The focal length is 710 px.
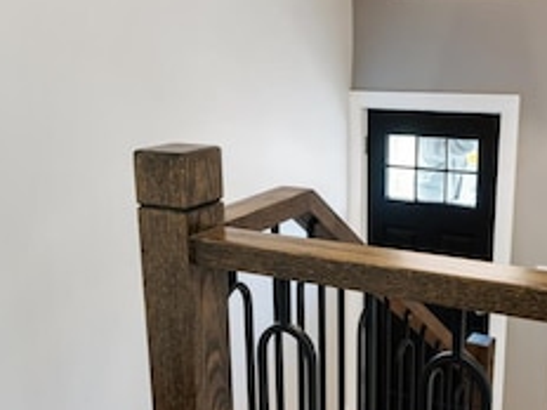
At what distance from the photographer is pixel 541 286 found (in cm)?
79

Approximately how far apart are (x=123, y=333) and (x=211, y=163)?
6.10 ft

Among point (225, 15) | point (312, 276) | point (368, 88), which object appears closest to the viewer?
point (312, 276)

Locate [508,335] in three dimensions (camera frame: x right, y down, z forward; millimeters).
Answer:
(1352, 751, 3904)

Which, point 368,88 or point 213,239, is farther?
point 368,88

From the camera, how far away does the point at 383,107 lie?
160 inches

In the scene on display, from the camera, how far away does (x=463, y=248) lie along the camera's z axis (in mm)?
3948

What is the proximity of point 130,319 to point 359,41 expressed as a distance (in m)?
2.18

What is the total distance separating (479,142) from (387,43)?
0.77m

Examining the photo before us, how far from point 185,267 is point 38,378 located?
5.46 ft

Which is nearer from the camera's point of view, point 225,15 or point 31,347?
point 31,347

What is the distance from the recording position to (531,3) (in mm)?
3525

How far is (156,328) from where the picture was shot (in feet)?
3.53

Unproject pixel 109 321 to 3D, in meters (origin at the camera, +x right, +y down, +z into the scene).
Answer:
(-0.60, 0.44, 2.70)

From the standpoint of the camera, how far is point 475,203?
12.7ft

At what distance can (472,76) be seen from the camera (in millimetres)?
3757

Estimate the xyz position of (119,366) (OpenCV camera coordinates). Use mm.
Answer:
(-577, 620, 2761)

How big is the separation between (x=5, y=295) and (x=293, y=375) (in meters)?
1.76

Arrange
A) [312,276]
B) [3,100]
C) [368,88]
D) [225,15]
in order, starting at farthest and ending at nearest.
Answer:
[368,88], [225,15], [3,100], [312,276]

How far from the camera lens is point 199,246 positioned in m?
1.03

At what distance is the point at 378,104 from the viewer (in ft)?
13.4

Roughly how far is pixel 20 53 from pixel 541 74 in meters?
2.52

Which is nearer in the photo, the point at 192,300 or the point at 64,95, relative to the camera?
the point at 192,300
